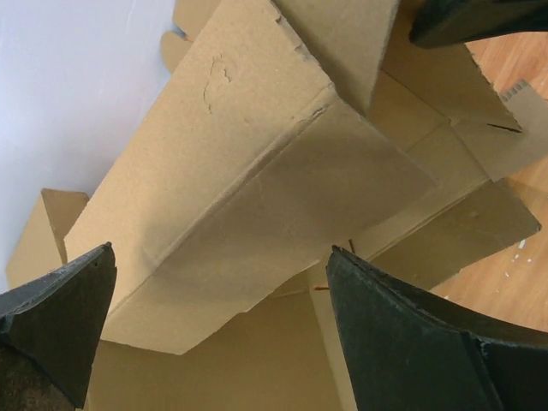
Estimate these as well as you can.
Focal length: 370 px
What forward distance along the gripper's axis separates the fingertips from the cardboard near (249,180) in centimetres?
approximately 0.7 cm
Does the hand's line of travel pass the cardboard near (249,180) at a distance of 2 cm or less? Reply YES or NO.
NO
